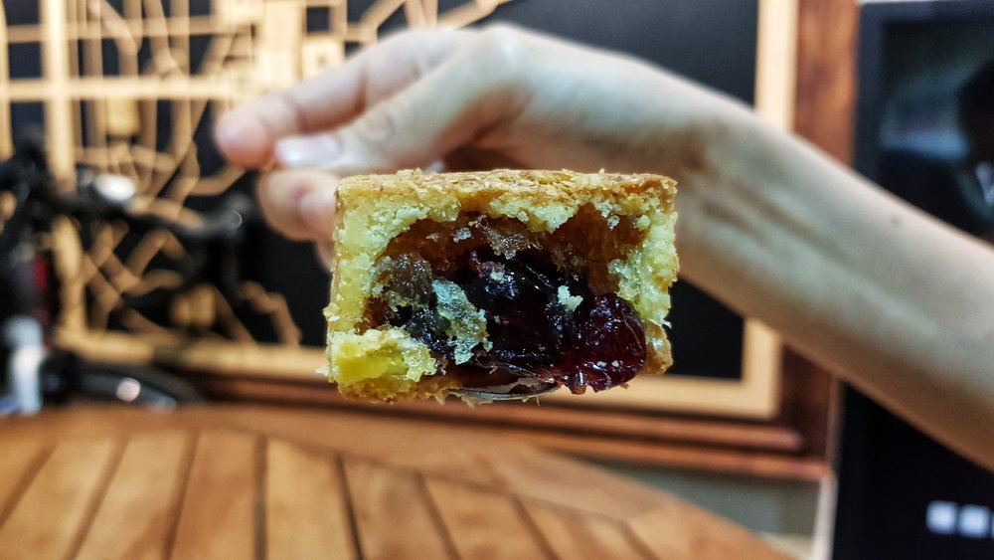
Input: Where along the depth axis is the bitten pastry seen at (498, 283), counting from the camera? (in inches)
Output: 4.4 inches.
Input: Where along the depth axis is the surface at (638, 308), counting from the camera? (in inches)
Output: 4.5 inches.
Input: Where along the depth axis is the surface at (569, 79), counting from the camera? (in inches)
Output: 6.6 inches.
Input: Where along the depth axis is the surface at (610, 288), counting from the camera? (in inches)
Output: 4.5 inches.
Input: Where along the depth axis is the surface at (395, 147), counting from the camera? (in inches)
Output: 5.9 inches.
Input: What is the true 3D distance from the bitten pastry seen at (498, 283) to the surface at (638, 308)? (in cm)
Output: 1.8 centimetres.
